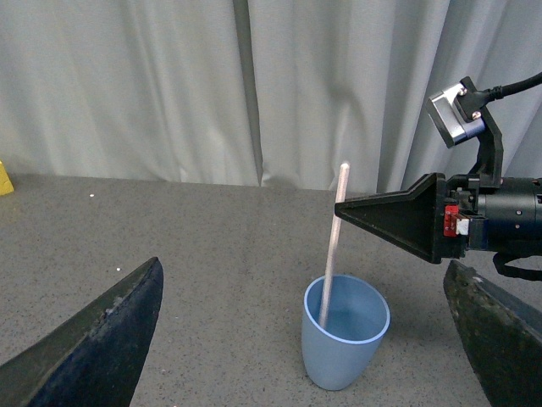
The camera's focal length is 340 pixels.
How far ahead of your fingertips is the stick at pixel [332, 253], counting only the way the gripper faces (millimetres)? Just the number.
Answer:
168
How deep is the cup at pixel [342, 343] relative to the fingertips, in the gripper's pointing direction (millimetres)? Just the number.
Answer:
110
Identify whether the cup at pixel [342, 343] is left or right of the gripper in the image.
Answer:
right
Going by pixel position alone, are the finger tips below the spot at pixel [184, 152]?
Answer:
yes
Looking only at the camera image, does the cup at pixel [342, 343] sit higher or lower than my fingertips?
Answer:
lower
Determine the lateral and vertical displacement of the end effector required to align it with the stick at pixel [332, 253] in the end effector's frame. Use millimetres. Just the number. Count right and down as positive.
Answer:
46, 124
